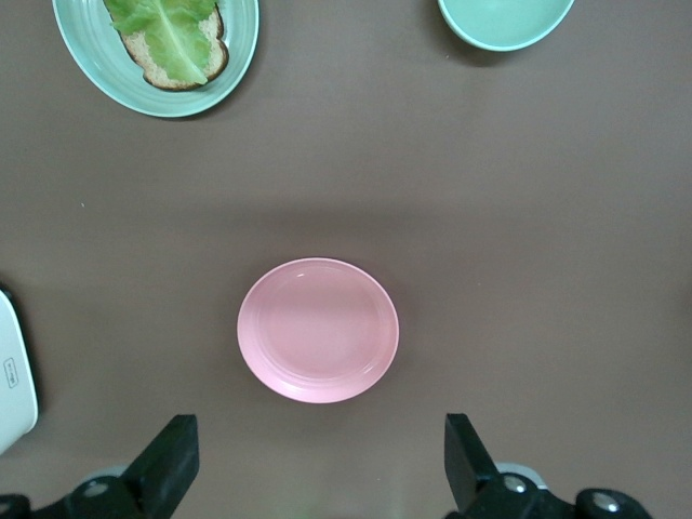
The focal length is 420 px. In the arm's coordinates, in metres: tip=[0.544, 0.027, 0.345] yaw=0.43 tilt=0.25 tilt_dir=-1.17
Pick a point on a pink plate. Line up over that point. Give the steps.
Pink plate: at (318, 323)
Going straight down, the gripper lands at: (342, 218)
Offset right in the picture ≈ -0.032 m
Offset up in the picture ≈ -0.135 m
Picture right, in the arm's axes = (cos(yaw), sin(yaw)) = (cos(0.43), sin(0.43)) = (0.909, 0.417)
Picture up, in the arm's axes = (-sin(yaw), cos(yaw)) = (-0.417, 0.909)
Move = offset right × picture right + offset up × picture up = -0.032 × (0.909, 0.417) + (-0.135) × (-0.417, 0.909) = (0.027, -0.136) m
New position = tip + move = (0.544, 0.027) + (0.027, -0.136) = (0.571, -0.109) m
Length of the move = √(0.027² + (-0.136)²) = 0.139 m
Lined up before the move (within 0.02 m)? 0.139 ≥ 0.02, so no
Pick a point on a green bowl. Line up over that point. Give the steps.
Green bowl: at (503, 26)
Going straight down, the gripper lands at: (342, 218)
Offset right in the picture ≈ 0.167 m
Offset up in the picture ≈ 0.198 m
Picture right, in the arm's axes = (cos(yaw), sin(yaw)) = (cos(0.43), sin(0.43)) = (0.909, 0.417)
Picture up, in the arm's axes = (-sin(yaw), cos(yaw)) = (-0.417, 0.909)
Move = offset right × picture right + offset up × picture up = 0.167 × (0.909, 0.417) + 0.198 × (-0.417, 0.909) = (0.069, 0.250) m
New position = tip + move = (0.544, 0.027) + (0.069, 0.250) = (0.613, 0.277) m
Length of the move = √(0.069² + 0.250²) = 0.259 m
Lined up before the move (within 0.02 m)? 0.259 ≥ 0.02, so no
